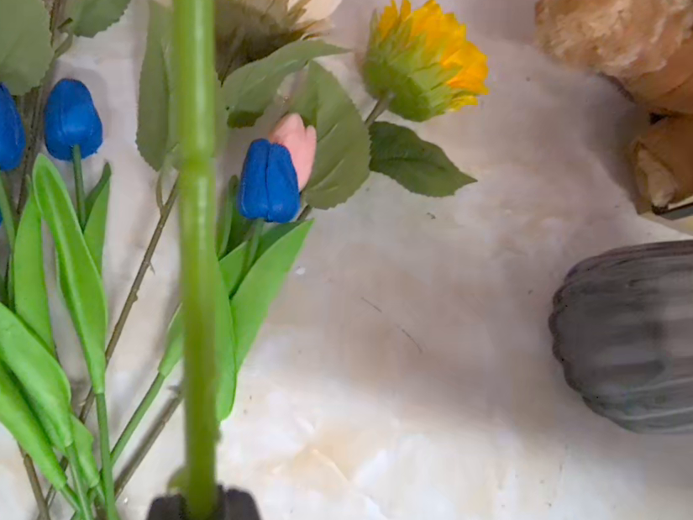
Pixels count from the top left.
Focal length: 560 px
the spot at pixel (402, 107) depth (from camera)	387 millimeters
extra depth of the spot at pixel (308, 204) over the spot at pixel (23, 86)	65 millimeters
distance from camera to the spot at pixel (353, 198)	378 millimeters
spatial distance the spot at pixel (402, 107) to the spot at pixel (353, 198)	66 millimeters
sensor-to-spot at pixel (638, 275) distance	369 millimeters
